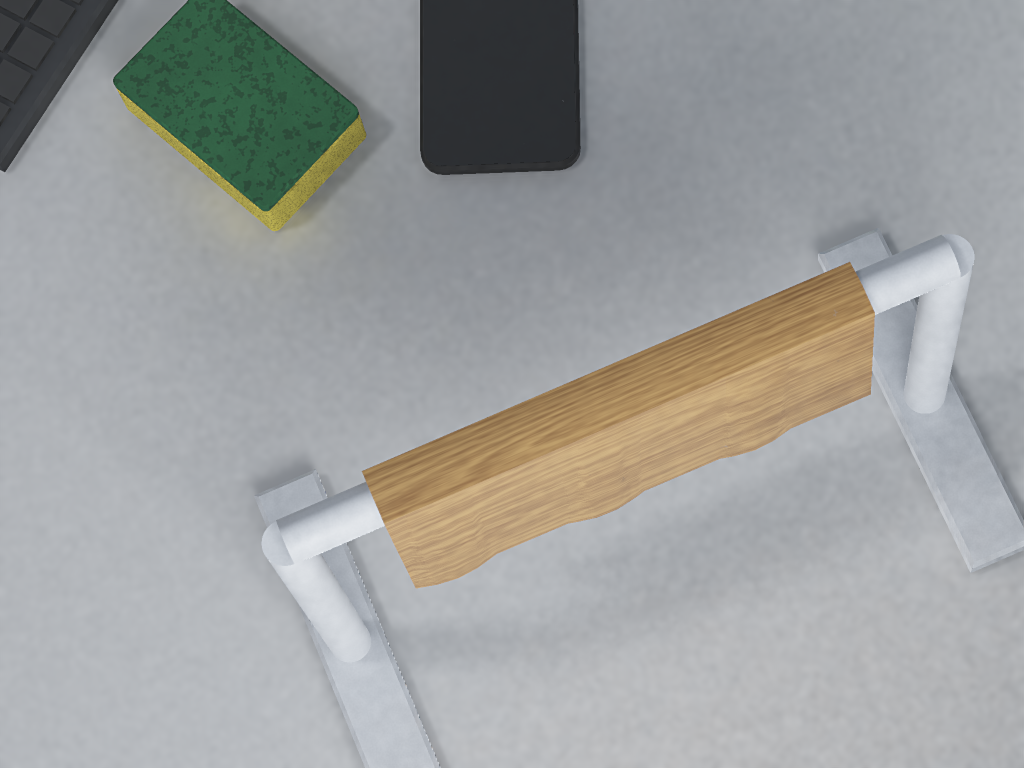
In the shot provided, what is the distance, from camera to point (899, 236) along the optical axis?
133.2cm

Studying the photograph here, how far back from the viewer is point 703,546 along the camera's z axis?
4.258 feet

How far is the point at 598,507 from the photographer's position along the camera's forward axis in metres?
1.18

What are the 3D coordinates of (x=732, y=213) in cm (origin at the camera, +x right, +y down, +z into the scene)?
(10.1, -7.8, 134.2)

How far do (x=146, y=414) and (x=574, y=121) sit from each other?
0.24m

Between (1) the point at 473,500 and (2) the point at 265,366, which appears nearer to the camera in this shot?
(1) the point at 473,500

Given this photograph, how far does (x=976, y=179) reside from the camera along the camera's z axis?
1.34 meters

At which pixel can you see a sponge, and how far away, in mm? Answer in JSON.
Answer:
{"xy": [241, 108], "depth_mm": 1341}

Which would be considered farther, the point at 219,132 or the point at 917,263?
the point at 219,132

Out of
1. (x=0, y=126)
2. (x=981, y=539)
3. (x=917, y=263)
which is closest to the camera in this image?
(x=917, y=263)

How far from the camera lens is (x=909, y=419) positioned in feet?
4.25

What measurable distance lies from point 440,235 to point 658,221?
101 millimetres

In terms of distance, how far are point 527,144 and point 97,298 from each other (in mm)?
211

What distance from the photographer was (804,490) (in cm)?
130.1

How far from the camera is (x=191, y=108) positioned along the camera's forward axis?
134.3 centimetres

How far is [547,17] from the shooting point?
136.9cm

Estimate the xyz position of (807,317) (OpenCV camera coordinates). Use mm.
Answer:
(112, -25, 1109)

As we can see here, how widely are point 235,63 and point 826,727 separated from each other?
0.41 meters
